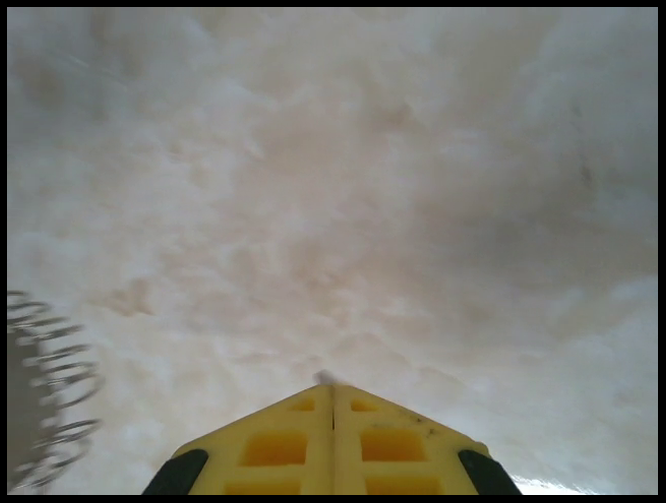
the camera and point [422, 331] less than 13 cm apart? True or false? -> False.
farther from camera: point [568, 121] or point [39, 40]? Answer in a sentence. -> Between point [39, 40] and point [568, 121], the one that lies farther from the camera is point [39, 40].
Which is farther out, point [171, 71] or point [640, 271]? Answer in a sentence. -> Measured from the camera, the farther of point [171, 71] and point [640, 271] is point [171, 71].
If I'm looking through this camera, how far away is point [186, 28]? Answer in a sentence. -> Along the camera's viewing axis, point [186, 28] is 25.8 cm out.
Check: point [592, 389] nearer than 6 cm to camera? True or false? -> False.
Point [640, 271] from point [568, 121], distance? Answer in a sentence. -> The direct distance between point [640, 271] and point [568, 121] works out to 6.1 cm.
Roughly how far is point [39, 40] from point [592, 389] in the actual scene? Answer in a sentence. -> The Euclidean distance from point [39, 40] to point [592, 389] measures 48.1 cm.
